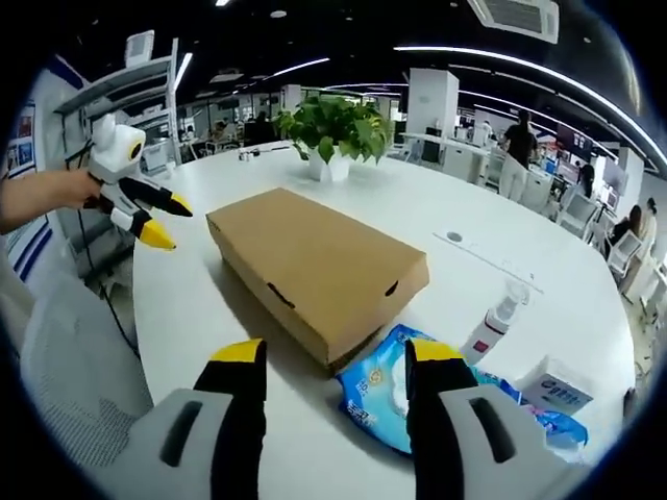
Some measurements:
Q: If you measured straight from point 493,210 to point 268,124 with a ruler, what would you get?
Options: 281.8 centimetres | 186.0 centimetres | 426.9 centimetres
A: 281.8 centimetres
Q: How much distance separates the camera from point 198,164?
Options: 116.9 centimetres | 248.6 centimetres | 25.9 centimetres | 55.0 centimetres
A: 116.9 centimetres
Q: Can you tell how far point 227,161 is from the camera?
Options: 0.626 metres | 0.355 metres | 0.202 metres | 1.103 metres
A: 1.103 metres
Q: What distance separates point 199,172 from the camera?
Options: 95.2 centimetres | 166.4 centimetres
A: 95.2 centimetres
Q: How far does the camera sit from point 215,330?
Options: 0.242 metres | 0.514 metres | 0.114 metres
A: 0.242 metres
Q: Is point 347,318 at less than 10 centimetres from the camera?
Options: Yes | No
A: No
